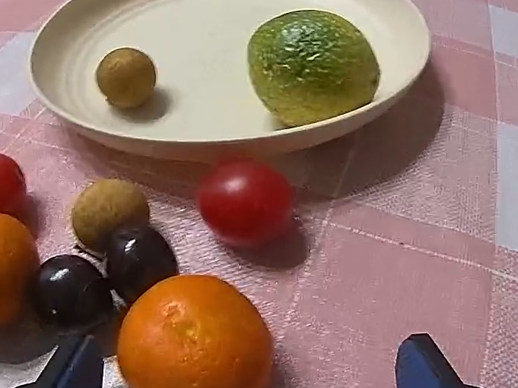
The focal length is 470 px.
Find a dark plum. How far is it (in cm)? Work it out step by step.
Pixel: (139, 254)
Opposite edges: (108, 276), (165, 239)
Apparent size = sqrt((165 - 108)^2 + (276 - 239)^2) = 68 px
Actual size ≈ 2.1 cm
Depth = focal length * actual size / apparent size = 470 * 2.1 / 68 = 14.5 cm
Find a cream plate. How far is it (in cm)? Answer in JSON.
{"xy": [194, 11], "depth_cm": 26.7}
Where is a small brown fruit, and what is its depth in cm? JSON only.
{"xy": [126, 76], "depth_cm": 18.6}
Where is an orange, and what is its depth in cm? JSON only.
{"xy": [194, 347], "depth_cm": 10.7}
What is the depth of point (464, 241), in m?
0.160
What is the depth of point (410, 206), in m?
0.171
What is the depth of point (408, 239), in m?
0.161
